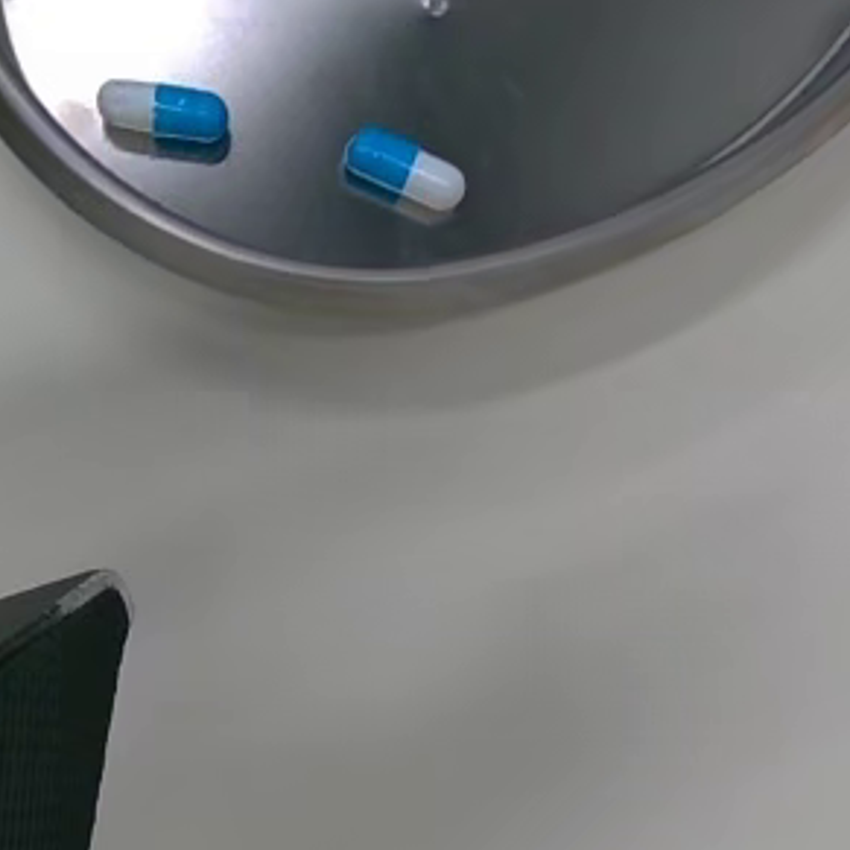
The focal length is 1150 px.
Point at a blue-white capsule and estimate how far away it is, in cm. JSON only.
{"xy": [159, 109], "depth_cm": 17.7}
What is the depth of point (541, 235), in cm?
18.8
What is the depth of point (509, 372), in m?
0.181
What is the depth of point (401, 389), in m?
0.178
